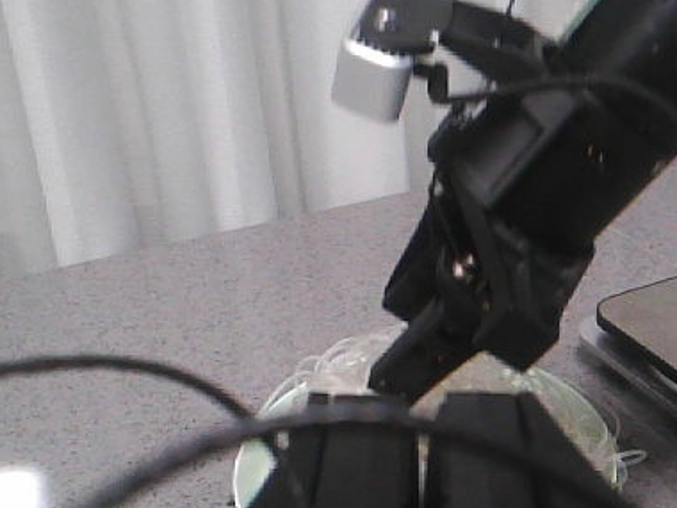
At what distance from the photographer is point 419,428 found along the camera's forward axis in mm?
87

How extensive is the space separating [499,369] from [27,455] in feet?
0.870

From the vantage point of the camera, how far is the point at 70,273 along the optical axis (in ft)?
2.335

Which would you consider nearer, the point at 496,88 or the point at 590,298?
the point at 496,88

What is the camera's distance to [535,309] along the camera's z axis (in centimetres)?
29.5

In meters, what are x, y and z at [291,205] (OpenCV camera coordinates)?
(-0.042, -0.044, 0.799)

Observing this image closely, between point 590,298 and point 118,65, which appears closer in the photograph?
point 590,298

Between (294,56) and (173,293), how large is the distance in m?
0.235

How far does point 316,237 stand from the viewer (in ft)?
2.396

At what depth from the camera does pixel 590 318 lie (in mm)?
516

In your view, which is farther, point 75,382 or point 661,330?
point 75,382

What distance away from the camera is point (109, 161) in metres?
0.726

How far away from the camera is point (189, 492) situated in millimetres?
454

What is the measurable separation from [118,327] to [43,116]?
0.569 feet

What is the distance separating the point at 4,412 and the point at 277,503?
0.498 metres

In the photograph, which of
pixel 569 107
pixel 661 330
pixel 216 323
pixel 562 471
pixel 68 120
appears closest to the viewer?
pixel 562 471

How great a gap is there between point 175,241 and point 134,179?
0.062m

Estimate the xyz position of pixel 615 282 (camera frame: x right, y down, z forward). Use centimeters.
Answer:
(19.6, 2.0, 60.3)

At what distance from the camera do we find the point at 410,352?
1.111 ft

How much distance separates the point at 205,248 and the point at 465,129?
0.441 metres

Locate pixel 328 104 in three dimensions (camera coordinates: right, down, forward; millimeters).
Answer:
(-8, -131, 770)

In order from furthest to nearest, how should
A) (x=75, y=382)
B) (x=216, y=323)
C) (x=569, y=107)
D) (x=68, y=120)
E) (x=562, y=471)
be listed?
(x=68, y=120) → (x=216, y=323) → (x=75, y=382) → (x=569, y=107) → (x=562, y=471)

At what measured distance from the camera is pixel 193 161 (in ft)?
2.483
